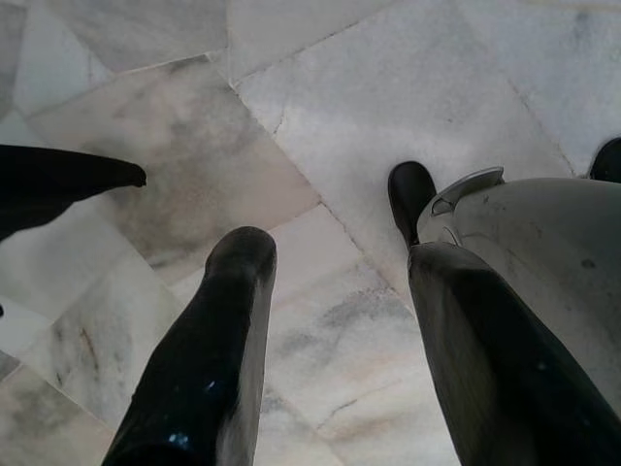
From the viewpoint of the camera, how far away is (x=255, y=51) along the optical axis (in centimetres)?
59.0

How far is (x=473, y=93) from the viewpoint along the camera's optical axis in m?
0.57

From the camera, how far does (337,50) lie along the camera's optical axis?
0.58 meters

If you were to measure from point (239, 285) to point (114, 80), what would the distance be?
0.68 metres

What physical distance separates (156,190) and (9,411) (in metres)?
0.56

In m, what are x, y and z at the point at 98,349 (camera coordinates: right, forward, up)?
(-0.401, 0.726, -0.212)

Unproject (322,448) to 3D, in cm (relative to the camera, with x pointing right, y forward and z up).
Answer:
(1.4, 70.9, -38.6)

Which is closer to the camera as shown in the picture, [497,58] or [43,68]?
[497,58]

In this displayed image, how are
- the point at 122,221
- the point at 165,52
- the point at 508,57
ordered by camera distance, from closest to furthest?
the point at 508,57 → the point at 165,52 → the point at 122,221

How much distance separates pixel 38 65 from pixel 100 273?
357 mm

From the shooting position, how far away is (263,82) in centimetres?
59.8

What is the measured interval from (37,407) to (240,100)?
71.4 centimetres

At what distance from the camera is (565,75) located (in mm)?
549

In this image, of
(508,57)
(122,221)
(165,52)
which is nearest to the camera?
(508,57)

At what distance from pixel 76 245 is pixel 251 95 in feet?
1.34

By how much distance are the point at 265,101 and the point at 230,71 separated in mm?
71

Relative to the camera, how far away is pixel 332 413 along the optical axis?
0.69 meters

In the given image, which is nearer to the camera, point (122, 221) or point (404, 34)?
point (404, 34)

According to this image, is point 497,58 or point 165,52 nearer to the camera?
point 497,58

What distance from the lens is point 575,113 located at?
557 mm

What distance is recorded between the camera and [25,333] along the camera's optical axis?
0.74 m

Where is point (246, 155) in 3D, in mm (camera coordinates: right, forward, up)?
(-107, 623, 125)

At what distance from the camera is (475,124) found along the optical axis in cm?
57.4
